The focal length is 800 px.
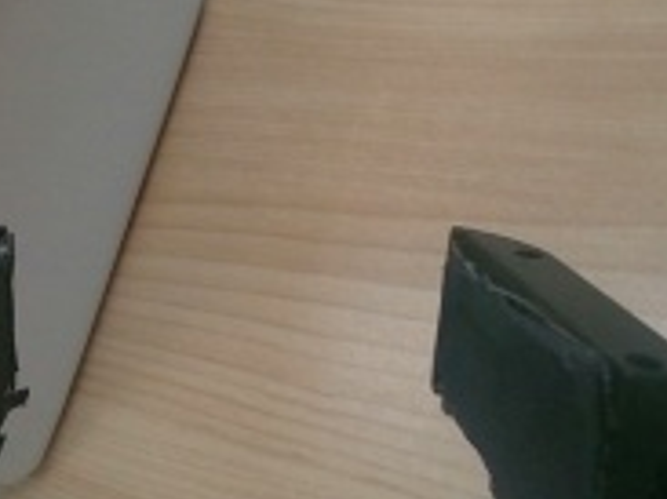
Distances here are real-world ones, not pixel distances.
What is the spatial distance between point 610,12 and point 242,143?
4.64 inches

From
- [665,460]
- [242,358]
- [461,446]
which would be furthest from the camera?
[242,358]

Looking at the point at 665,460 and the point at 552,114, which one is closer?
the point at 665,460

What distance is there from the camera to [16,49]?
8.78 inches

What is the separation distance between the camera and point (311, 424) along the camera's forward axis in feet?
0.734

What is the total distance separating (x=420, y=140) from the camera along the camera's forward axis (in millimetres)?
249

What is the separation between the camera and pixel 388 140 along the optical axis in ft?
0.834

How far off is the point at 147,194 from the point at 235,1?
0.088 metres

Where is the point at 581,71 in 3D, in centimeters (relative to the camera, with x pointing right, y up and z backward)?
(6.7, 5.0, -23.9)

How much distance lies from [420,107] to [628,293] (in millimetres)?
83

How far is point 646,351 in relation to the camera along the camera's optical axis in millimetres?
79

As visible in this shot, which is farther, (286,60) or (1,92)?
(286,60)

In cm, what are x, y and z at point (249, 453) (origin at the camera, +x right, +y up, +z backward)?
(-2.4, -5.8, -22.7)

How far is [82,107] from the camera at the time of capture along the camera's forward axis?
0.252 m

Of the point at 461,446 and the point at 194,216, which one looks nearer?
the point at 461,446

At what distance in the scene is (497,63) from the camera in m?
0.250

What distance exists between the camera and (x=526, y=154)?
0.768 ft

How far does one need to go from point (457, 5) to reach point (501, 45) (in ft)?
0.079

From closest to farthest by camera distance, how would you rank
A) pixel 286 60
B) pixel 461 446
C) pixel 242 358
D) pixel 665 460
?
pixel 665 460 < pixel 461 446 < pixel 242 358 < pixel 286 60

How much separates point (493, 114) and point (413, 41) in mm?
42

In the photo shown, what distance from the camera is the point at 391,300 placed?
0.230m

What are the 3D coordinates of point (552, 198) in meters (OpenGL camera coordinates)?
(0.056, 0.014, -0.225)

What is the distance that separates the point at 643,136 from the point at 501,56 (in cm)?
4.9
